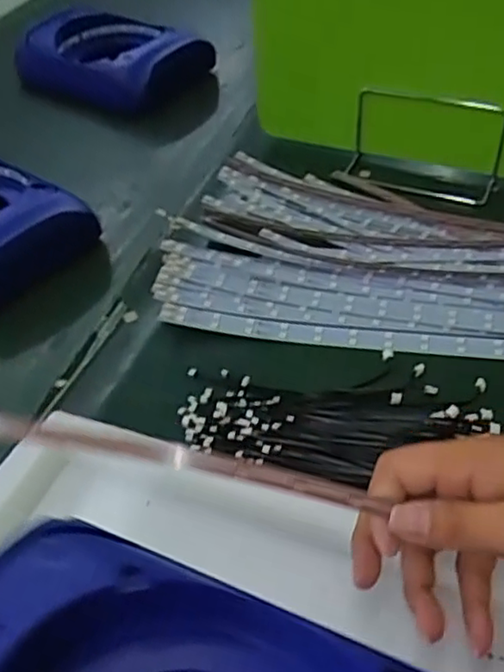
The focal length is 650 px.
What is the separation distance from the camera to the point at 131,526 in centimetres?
40.2

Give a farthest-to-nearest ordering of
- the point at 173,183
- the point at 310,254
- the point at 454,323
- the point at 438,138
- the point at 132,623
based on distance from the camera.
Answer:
the point at 173,183
the point at 438,138
the point at 310,254
the point at 454,323
the point at 132,623

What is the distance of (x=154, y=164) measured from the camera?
2.941 ft

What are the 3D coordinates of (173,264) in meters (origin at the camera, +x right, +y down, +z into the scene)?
(-0.069, -0.063, 0.579)

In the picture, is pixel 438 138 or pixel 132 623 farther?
pixel 438 138

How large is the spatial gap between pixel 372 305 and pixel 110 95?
54.4 centimetres

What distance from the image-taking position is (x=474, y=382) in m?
0.471

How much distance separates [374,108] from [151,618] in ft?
1.931

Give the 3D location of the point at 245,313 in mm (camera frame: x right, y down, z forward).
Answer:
(-6, -19, 544)

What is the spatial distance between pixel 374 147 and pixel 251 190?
0.203 meters

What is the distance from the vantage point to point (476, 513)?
0.292 m

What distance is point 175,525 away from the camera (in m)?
0.404

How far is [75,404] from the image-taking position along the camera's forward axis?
0.496m

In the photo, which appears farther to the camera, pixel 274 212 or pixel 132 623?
pixel 274 212

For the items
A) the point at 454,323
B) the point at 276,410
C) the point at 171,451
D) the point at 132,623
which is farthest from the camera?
the point at 454,323

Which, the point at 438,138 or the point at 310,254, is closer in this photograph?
the point at 310,254

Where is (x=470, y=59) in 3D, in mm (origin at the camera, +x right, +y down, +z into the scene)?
(180, -227, 536)

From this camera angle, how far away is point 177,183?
89.0 centimetres

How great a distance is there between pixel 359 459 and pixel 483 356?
149 mm

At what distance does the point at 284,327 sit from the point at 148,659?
0.312 m

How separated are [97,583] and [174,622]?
37 millimetres

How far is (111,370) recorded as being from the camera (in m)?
0.519

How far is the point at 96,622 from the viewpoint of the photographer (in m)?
0.261
